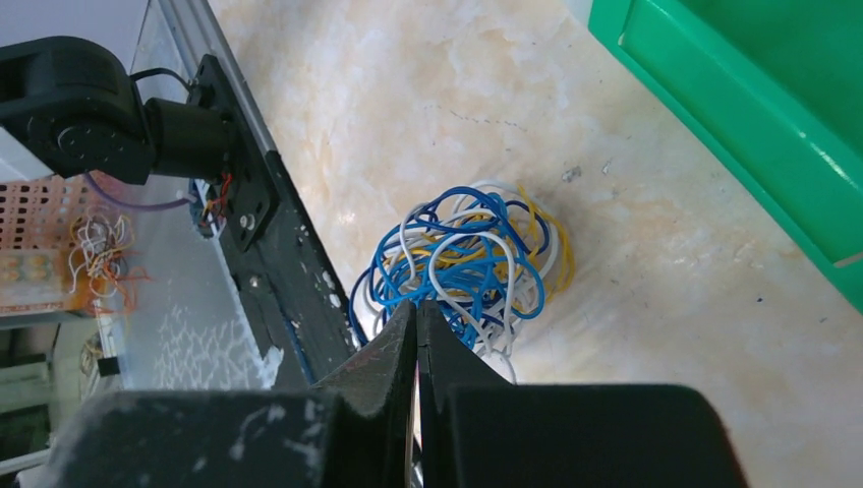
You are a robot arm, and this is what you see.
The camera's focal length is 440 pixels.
Fingertips to the labelled teal container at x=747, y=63: how far? around 0.115 meters
